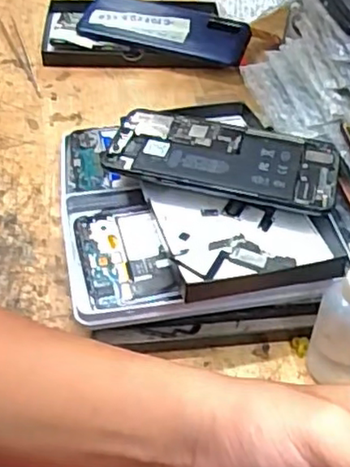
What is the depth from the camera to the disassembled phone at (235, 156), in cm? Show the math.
Edge pixels: (111, 139), (337, 185)
Physical size across the line of sight ~ 16.2 cm
Size in pixels = sqrt((337 - 111)**2 + (185 - 139)**2) = 231 px
Focal length ~ 620 px
Depth = focal length * physical size / size in pixels = 620 * 16.2 / 231 = 43.5 cm
